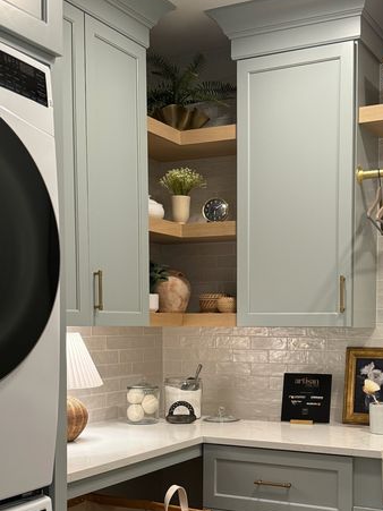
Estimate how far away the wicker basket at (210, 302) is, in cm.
343.4
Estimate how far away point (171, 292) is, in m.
3.354
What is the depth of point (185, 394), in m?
3.367
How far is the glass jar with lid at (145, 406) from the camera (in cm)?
328.5
